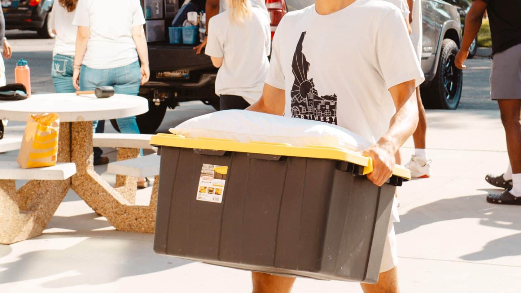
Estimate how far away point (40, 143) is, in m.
5.754
